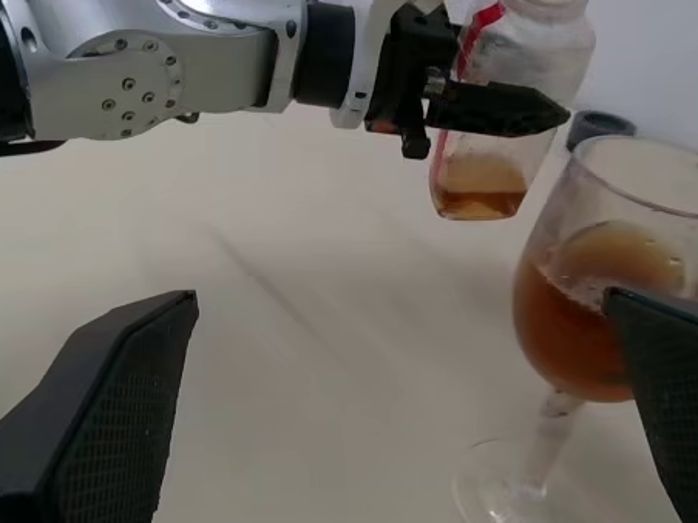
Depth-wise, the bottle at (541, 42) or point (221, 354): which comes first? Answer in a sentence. Measured from the camera, the closer of the bottle at (541, 42) and point (221, 354) is the bottle at (541, 42).
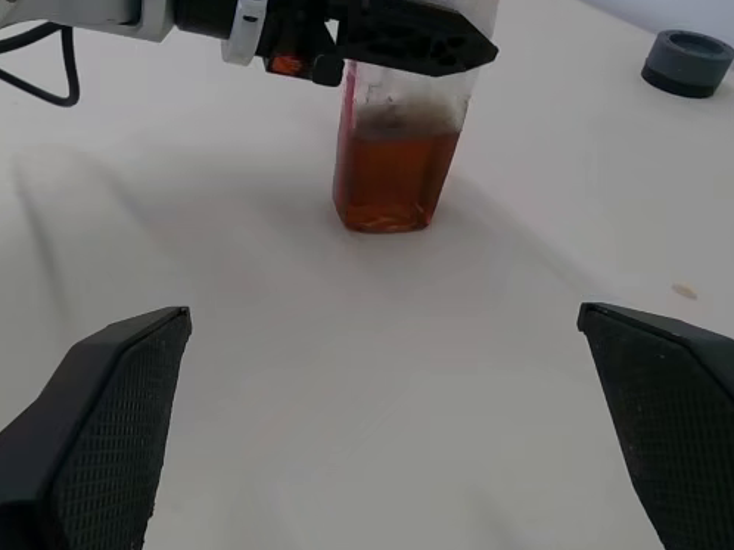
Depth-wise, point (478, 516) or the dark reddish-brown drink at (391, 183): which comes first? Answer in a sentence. Measured from the camera, the closer of point (478, 516) and the dark reddish-brown drink at (391, 183) is point (478, 516).
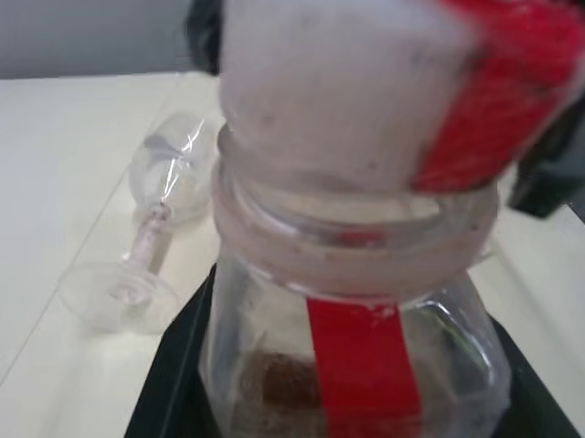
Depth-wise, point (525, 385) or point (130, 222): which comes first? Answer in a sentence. Measured from the camera, the closer of point (525, 385) and point (130, 222) is point (525, 385).
